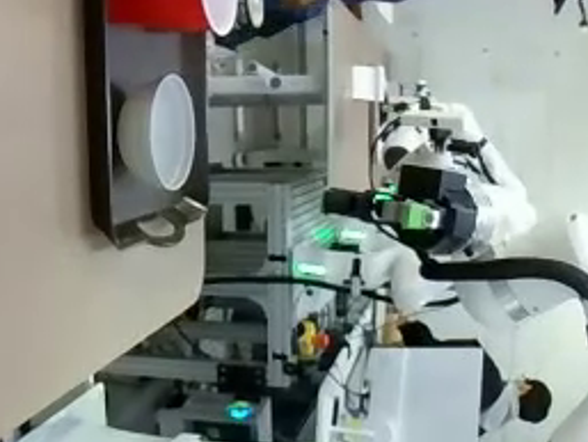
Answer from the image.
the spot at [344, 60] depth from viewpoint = 2.3 metres
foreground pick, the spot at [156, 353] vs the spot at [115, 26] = The spot at [115, 26]
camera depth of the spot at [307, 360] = 2.4 metres
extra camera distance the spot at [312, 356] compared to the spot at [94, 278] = 1.7 metres
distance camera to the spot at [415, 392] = 2.6 metres
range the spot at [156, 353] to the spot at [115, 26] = 1.9 metres
